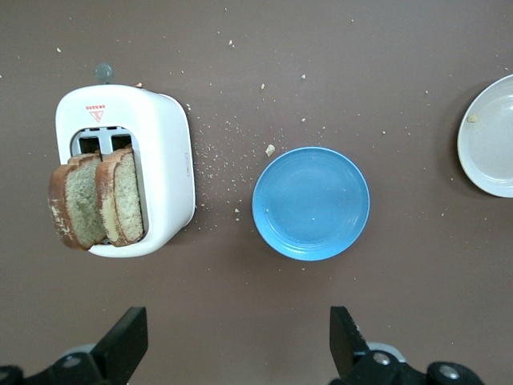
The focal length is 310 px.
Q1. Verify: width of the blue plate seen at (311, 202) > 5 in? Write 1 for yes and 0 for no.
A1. 1

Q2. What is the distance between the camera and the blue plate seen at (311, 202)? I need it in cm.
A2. ~54.1 cm

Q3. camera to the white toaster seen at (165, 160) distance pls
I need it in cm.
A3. ~40.5 cm

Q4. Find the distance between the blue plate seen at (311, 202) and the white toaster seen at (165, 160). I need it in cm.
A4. ~25.9 cm

